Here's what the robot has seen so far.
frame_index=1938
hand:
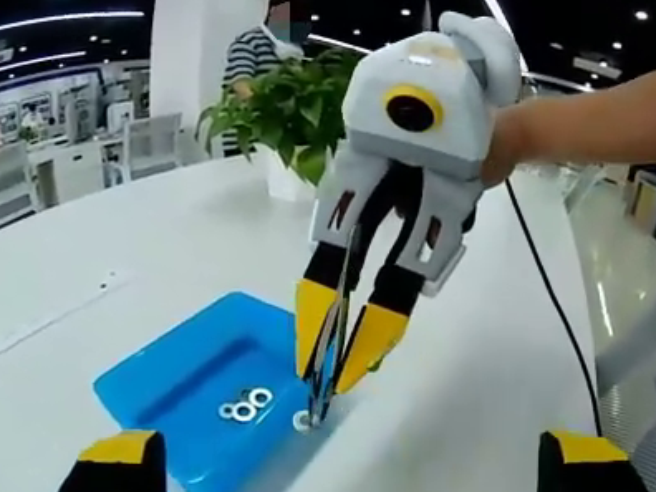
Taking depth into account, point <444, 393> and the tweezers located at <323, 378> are 0.17 m apart.
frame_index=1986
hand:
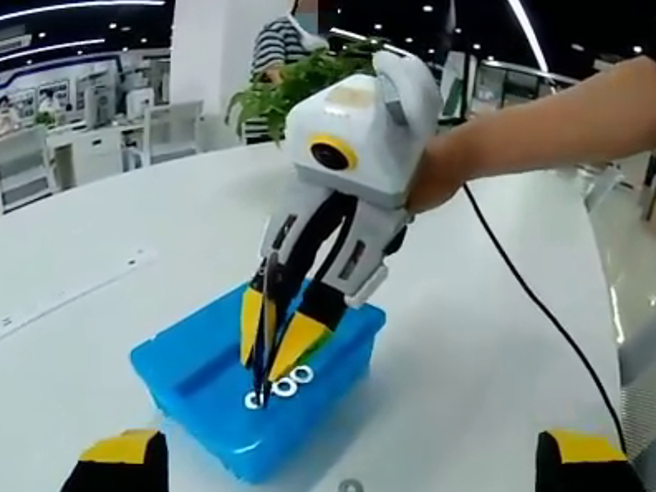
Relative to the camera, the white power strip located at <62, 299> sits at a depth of 0.34 m.
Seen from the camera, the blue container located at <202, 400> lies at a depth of 0.24 m.
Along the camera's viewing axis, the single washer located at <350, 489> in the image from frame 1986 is 0.18 m out.
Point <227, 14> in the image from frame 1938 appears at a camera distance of 2.71 m.
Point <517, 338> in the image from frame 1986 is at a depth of 0.33 m.
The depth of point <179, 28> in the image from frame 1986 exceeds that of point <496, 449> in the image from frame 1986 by 2.74 m.
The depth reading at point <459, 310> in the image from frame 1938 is 0.40 m.
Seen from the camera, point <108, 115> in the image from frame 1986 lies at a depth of 2.63 m.
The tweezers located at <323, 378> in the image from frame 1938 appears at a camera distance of 0.16 m.
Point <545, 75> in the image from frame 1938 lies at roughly 4.57 m from the camera.
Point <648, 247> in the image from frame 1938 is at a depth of 3.11 m.
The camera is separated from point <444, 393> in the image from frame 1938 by 0.28 m.
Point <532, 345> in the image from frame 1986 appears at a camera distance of 0.32 m.
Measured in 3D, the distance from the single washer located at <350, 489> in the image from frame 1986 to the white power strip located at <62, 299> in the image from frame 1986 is 0.39 m.
